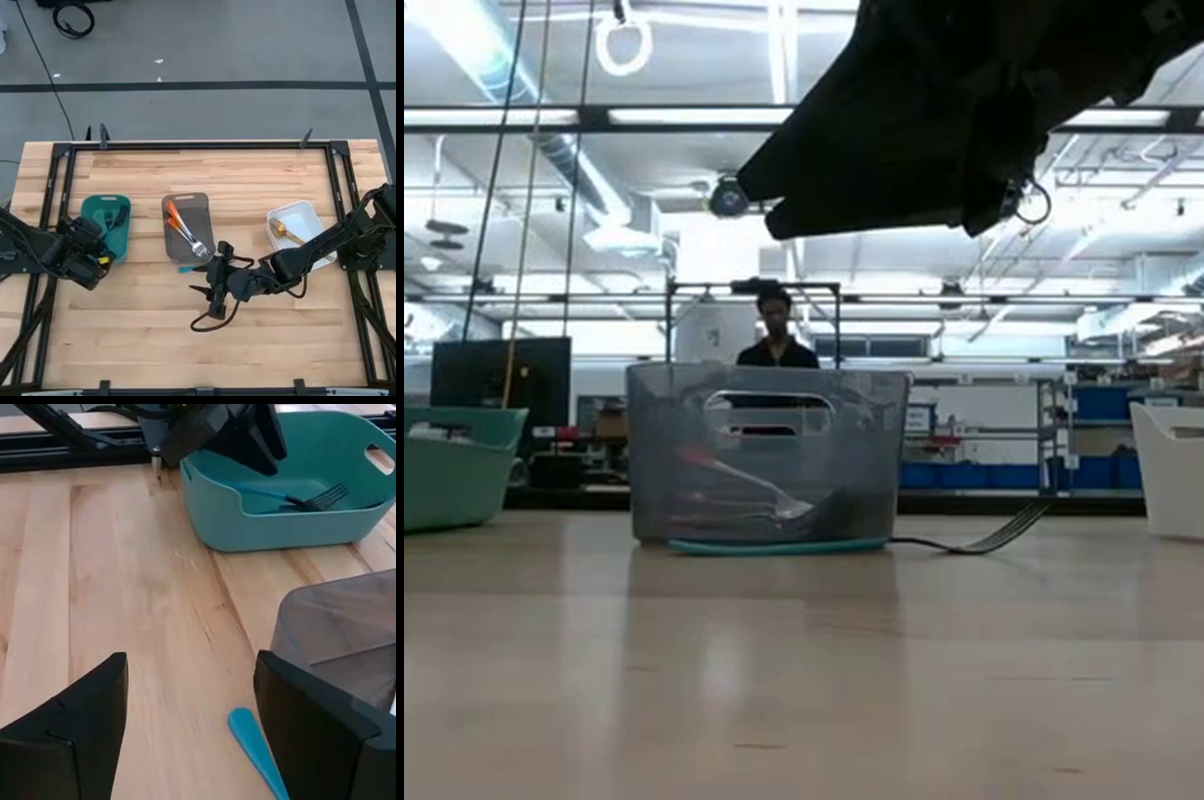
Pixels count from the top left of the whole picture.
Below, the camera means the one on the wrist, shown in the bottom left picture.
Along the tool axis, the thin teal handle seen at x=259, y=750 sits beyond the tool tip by 8 centimeters.
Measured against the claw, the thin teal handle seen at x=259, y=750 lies right.
